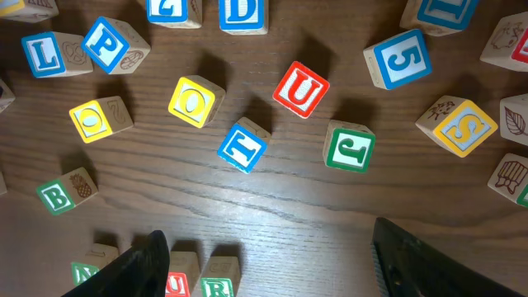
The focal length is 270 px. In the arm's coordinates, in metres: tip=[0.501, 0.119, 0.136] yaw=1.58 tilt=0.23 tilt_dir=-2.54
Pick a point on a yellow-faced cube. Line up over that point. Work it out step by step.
Yellow-faced cube: pixel (101, 119)
Going straight down, the gripper lands at: (283, 149)
Error right in the picture ≈ -0.144 m
Error up in the picture ≈ 0.027 m
Picture right, in the arm's axes = (cos(yaw), sin(yaw)) = (cos(1.58), sin(1.58)) = (-0.009, 1.000)
Picture up, in the arm's axes = (-sin(yaw), cos(yaw)) = (-1.000, -0.009)
Move = error right · picture right + error up · picture up = -0.144 · (-0.009, 1.000) + 0.027 · (-1.000, -0.009) = (-0.026, -0.144) m
Goal = tip + move = (0.501, 0.119) + (-0.026, -0.144) = (0.475, -0.025) m
Distance to move = √((-0.026)² + (-0.144)²) = 0.146 m
Already lined up (within 0.02 m)? 0.146 ≥ 0.02, so no
